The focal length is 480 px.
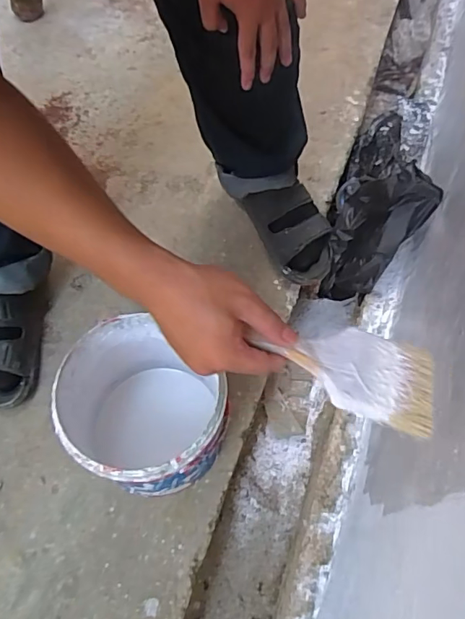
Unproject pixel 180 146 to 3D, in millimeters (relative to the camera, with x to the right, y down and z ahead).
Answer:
(-105, -329, 966)

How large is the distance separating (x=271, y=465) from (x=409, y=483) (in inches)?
14.56

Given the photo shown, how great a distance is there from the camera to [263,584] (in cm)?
69.9

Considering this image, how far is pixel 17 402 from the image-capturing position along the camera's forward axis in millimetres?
678

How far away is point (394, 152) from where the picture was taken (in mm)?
938

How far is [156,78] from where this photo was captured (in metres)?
1.069

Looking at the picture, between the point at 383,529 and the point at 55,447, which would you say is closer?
the point at 383,529

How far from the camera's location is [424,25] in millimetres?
1264

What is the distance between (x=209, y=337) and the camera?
32.5 cm

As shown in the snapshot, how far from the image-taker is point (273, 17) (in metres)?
0.479

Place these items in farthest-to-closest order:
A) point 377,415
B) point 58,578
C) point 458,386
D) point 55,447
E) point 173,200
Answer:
point 173,200
point 55,447
point 58,578
point 458,386
point 377,415

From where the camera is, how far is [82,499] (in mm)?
642

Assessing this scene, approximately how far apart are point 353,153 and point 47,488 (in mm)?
846

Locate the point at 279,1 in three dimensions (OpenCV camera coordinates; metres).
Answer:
(0.046, -0.304, 0.472)

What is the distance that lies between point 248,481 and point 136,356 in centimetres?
28.7

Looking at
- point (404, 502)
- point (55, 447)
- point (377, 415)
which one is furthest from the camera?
point (55, 447)

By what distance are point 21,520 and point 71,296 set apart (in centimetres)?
33.9

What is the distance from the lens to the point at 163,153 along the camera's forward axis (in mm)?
965

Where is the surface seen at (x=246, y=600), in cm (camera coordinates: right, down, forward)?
(2.0, 41.9, 68.9)

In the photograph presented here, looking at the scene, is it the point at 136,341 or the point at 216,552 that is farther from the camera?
the point at 216,552

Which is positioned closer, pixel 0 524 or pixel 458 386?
pixel 458 386

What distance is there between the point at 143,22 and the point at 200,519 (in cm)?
115.3

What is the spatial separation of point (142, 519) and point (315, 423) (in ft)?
1.073
